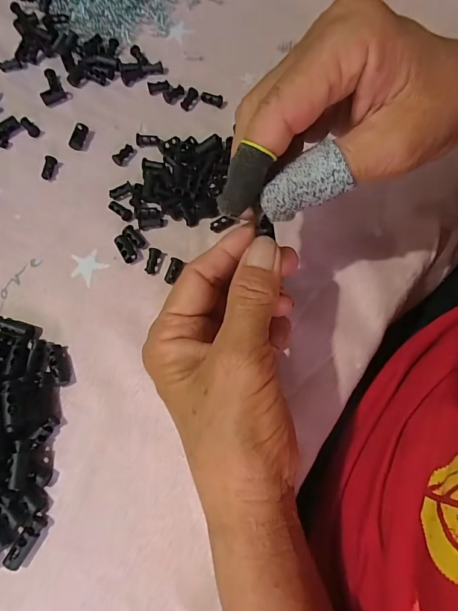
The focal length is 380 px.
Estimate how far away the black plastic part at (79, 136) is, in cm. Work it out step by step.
Endpoints: (84, 124), (73, 149)
True size ≈ 2.1 cm
Size in the image = sqrt((84 - 73)^2 + (149 - 124)^2) = 27 px
Distance = focal length * true size / size in the image = 380 * 2.1 / 27 = 29.6 cm
